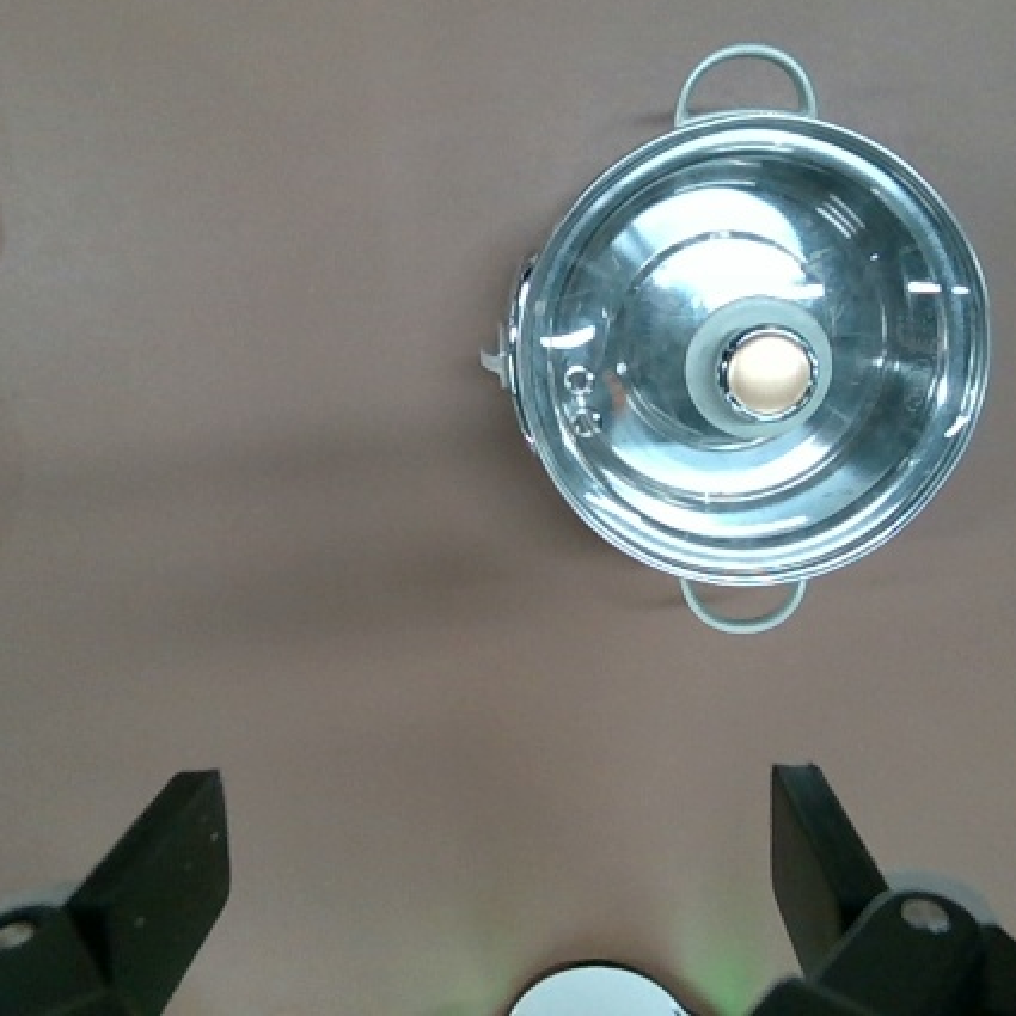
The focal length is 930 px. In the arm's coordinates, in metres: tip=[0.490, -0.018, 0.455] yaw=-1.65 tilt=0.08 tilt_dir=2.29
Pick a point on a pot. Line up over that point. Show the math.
Pot: at (742, 352)
Going straight down, the gripper lands at: (571, 446)
Error right in the image ≈ 0.081 m
Error up in the image ≈ 0.055 m
Image right, in the arm's axes = (cos(yaw), sin(yaw)) = (cos(-1.65), sin(-1.65)) = (-0.079, -0.997)
Image up, in the arm's axes = (-sin(yaw), cos(yaw)) = (0.997, -0.079)
Move = error right × image right + error up × image up = 0.081 × (-0.079, -0.997) + 0.055 × (0.997, -0.079) = (0.048, -0.085) m
New position = tip + move = (0.490, -0.018) + (0.048, -0.085) = (0.538, -0.103) m
Length of the move = √(0.048² + (-0.085)²) = 0.098 m
Already lined up (within 0.02 m)? 0.098 ≥ 0.02, so no
